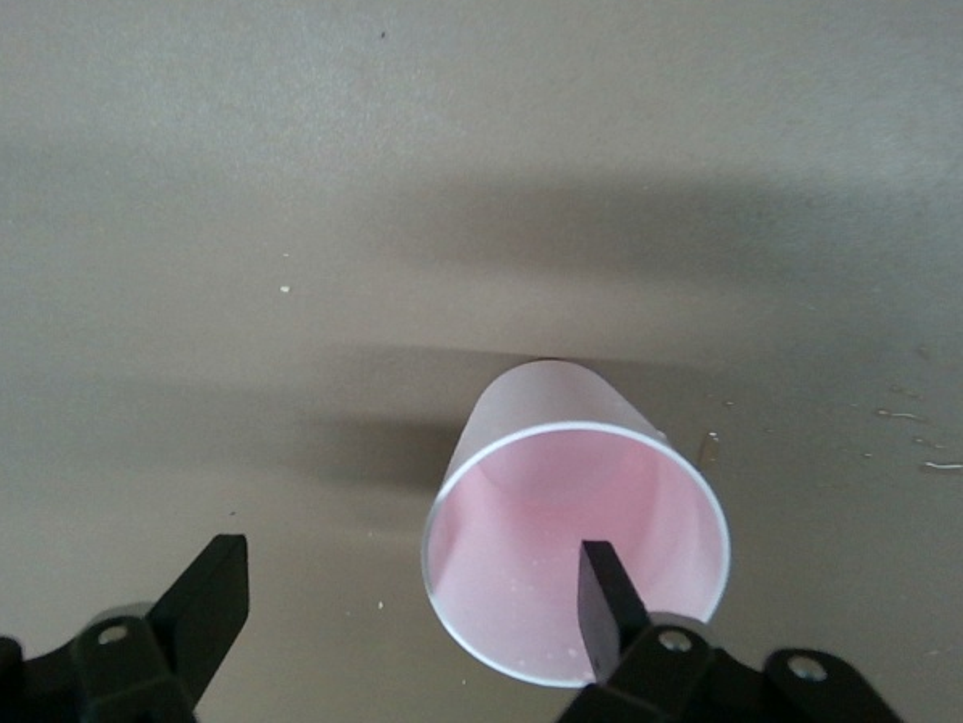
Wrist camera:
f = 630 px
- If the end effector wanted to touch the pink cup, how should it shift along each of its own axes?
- Right: 5.1 centimeters, up: 1.0 centimeters, forward: 7.2 centimeters.
